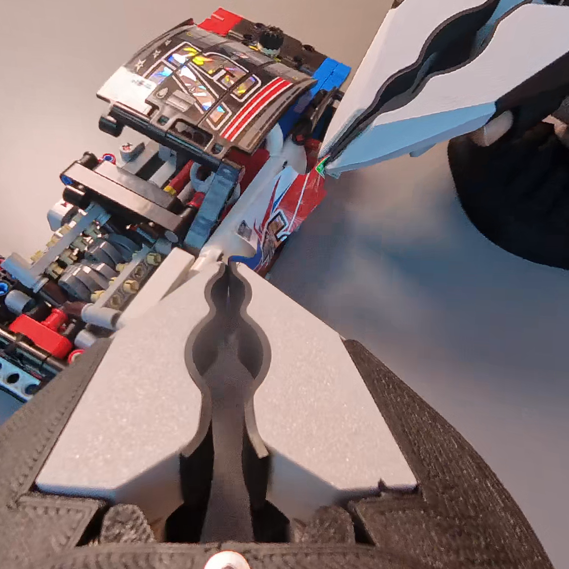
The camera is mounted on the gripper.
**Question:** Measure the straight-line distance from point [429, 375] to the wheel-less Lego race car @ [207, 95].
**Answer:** 164 millimetres

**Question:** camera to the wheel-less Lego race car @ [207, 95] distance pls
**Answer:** 154 millimetres

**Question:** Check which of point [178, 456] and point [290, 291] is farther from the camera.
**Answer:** Point [290, 291]

